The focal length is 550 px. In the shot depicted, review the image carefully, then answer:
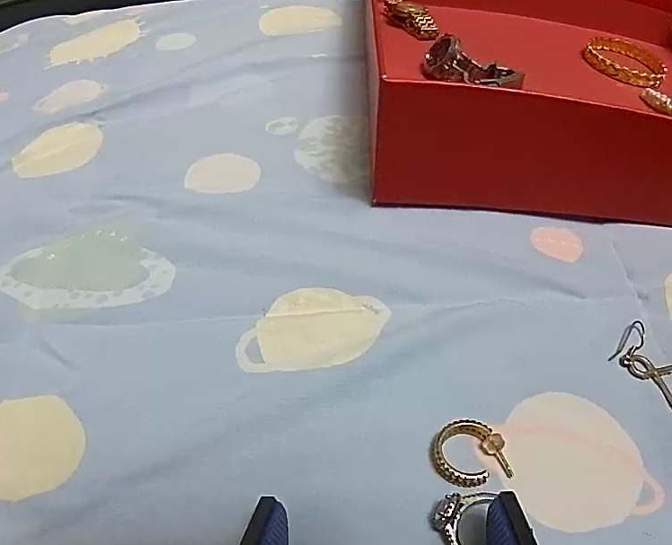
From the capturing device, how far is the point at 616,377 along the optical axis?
147mm

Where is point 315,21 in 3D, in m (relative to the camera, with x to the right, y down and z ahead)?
(-0.016, -0.161, 0.330)

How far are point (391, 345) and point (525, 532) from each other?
7.2 cm

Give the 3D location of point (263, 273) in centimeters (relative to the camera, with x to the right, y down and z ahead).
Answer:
(-2.3, 0.0, 17.4)

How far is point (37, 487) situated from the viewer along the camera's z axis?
122 mm

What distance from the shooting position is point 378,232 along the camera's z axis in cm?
18.8

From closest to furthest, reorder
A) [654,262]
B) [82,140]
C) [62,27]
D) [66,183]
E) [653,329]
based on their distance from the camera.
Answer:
1. [653,329]
2. [654,262]
3. [66,183]
4. [82,140]
5. [62,27]

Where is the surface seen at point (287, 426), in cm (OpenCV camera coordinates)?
(-1.2, 3.8, 13.6)

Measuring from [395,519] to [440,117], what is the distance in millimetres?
119

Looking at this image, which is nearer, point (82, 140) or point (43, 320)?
point (43, 320)

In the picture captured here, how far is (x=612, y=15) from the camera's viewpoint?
347 mm

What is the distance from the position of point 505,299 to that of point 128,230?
0.131m

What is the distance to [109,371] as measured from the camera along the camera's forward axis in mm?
148

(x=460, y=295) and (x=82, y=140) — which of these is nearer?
(x=460, y=295)

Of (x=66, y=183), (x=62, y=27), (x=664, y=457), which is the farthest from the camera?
(x=62, y=27)

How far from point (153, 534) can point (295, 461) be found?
1.55 inches

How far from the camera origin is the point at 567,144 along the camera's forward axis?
0.564ft

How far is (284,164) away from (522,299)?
10.5 centimetres

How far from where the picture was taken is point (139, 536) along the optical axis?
0.115 metres

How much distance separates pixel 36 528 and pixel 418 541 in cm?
9.5

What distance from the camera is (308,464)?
0.129 meters

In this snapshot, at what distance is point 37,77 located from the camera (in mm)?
298

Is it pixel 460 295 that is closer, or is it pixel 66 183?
pixel 460 295
